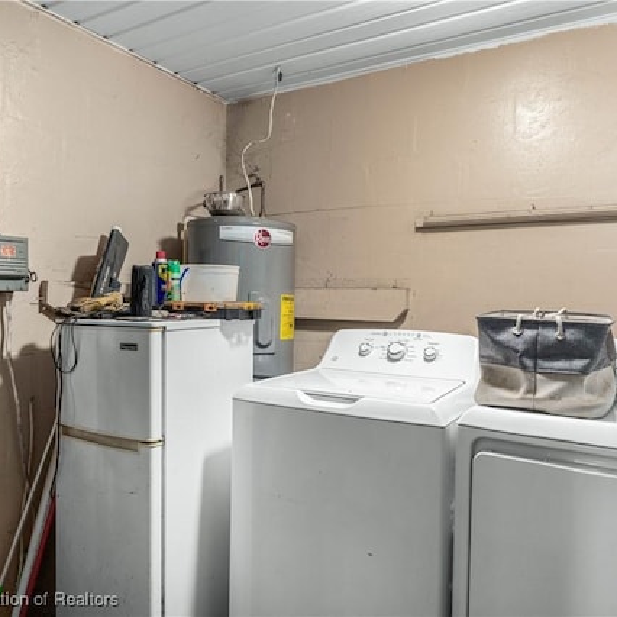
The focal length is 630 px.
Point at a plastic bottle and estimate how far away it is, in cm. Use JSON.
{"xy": [161, 277], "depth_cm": 210.7}
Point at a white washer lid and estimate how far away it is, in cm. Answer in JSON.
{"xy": [365, 394], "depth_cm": 175.5}
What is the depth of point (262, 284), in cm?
248.0
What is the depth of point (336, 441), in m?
1.695
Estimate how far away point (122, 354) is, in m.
1.853
